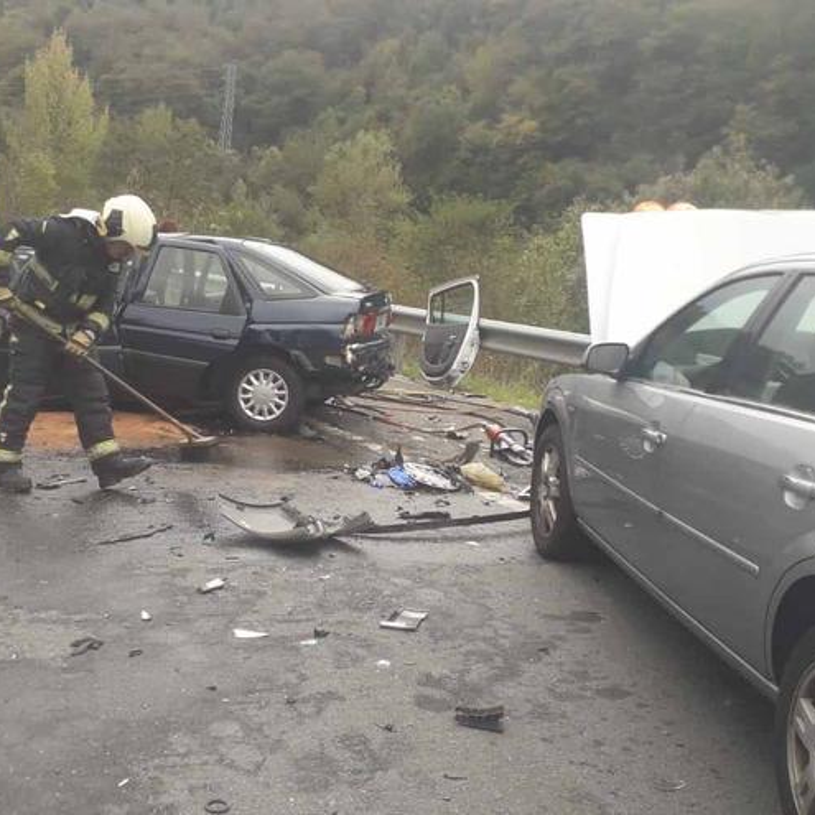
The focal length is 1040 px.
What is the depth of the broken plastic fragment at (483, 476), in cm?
691.8
